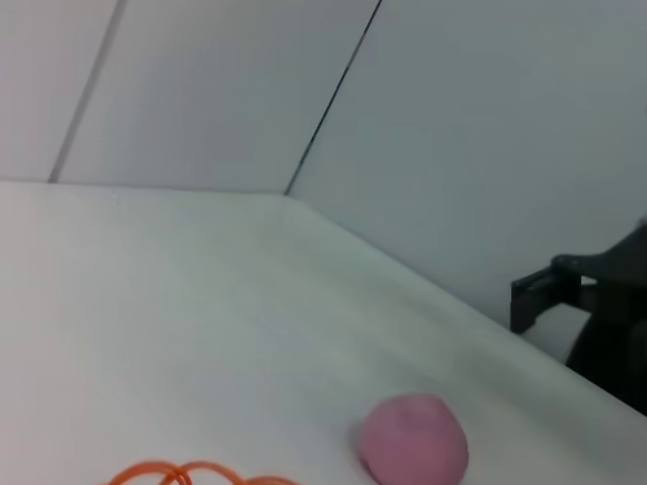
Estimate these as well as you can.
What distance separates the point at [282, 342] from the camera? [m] 0.55 meters
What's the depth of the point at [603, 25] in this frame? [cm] 81 centimeters
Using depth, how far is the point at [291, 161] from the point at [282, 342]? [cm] 42 centimeters
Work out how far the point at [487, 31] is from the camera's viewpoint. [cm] 86 centimeters
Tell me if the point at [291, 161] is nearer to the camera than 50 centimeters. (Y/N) N
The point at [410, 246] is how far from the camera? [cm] 92 centimeters
